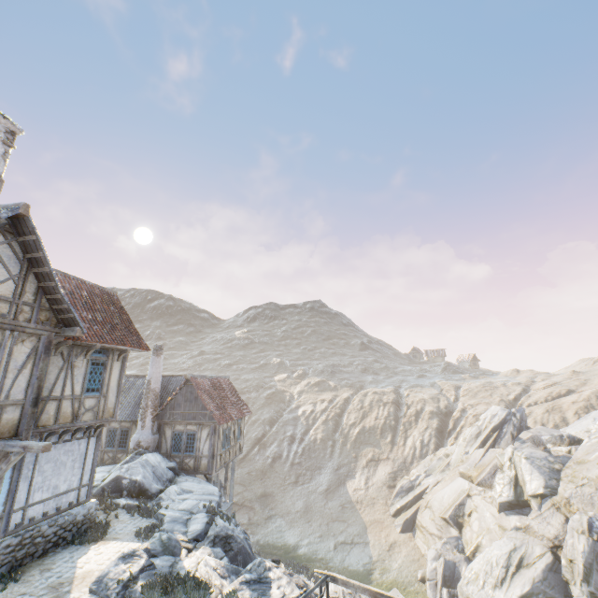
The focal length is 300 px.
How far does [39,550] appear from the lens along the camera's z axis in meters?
9.84

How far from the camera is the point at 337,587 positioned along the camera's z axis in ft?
25.1

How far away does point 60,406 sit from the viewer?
10.3m

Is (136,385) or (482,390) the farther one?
(482,390)

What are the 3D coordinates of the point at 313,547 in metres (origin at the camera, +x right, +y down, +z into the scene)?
(1.36, 23.23, 28.00)

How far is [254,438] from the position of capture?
46.4m

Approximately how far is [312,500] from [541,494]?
22758 millimetres

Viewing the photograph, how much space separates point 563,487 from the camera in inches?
817

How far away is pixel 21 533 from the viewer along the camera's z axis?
9.41 metres

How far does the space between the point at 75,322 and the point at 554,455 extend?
33300 millimetres

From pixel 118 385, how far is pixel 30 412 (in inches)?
179

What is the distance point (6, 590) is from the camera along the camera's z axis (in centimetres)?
825

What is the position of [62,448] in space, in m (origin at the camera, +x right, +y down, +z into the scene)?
(-8.66, 5.48, 10.93)

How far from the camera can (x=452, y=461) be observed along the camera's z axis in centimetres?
3353

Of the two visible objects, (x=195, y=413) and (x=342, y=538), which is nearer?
(x=195, y=413)

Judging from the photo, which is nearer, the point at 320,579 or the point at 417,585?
the point at 320,579

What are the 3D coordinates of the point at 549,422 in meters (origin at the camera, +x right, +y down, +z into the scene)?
(30.34, 14.97, 36.16)

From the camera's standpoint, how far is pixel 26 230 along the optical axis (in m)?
8.09

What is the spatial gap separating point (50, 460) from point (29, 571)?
9.93 feet

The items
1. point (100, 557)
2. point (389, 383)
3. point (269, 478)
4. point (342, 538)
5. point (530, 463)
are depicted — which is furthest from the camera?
point (389, 383)

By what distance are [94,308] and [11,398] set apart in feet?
18.5

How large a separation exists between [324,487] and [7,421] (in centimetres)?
3671

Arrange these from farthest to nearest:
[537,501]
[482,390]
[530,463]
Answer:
[482,390] > [530,463] > [537,501]
